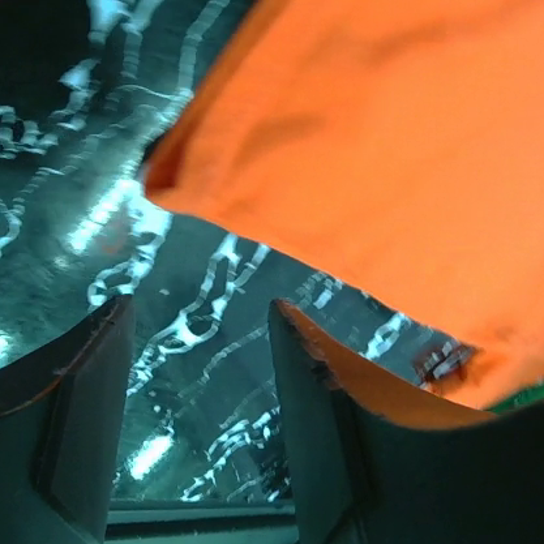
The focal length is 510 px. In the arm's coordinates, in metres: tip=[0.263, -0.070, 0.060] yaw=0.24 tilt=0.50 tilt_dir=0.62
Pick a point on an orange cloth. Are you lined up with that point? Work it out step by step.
Orange cloth: pixel (405, 124)
Spot straight below the gripper: (138, 217)
Offset right in the image ≈ 0.117 m
Offset up in the image ≈ 0.016 m
Image right, in the arm's axes = (cos(yaw), sin(yaw)) = (cos(0.24), sin(0.24)) = (0.971, 0.238)
Image up, in the arm's axes = (-sin(yaw), cos(yaw)) = (-0.238, 0.971)
Move = offset right × image right + offset up × image up = 0.117 × (0.971, 0.238) + 0.016 × (-0.238, 0.971) = (0.110, 0.043) m
Target = tip + move = (0.263, -0.070) + (0.110, 0.043) = (0.373, -0.027) m
Length of the move = √(0.110² + 0.043²) = 0.118 m
Lined up (within 0.02 m)? 0.118 ≥ 0.02, so no
